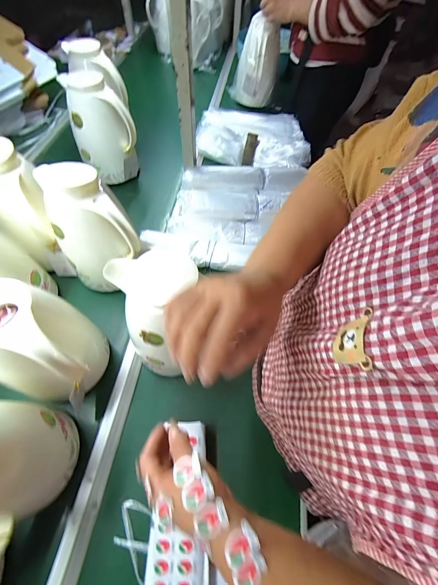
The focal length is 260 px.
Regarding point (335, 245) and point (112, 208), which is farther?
point (112, 208)

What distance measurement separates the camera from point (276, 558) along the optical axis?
22.2 cm

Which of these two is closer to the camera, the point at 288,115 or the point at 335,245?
the point at 335,245

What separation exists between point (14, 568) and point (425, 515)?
559 mm

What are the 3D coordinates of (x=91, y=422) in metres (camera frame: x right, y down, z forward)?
(-0.248, 0.252, 0.505)

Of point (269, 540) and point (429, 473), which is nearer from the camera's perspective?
point (429, 473)

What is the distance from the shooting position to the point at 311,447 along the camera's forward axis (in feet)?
0.804

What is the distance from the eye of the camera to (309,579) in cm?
22.0

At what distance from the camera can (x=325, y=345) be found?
0.227m

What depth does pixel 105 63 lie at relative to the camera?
760 millimetres

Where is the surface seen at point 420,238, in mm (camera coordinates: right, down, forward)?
(142, -38, 183)

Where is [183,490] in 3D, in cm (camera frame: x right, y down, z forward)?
(-3.3, 18.9, 24.7)

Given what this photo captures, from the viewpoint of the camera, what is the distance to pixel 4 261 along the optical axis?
49.6 centimetres

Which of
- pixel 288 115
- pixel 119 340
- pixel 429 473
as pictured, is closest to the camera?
pixel 429 473

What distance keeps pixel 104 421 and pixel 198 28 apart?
1.625m

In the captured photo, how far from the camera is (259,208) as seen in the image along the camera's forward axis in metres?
0.666

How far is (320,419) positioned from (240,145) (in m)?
0.927

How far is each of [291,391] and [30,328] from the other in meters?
0.339

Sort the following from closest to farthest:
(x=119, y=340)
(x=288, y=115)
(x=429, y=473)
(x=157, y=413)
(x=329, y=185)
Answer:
(x=429, y=473)
(x=329, y=185)
(x=157, y=413)
(x=119, y=340)
(x=288, y=115)

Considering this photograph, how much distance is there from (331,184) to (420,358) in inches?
8.90

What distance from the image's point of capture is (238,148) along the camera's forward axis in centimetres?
89.6

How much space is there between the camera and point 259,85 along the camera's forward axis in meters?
1.052

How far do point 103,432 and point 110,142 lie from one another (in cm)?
73.0
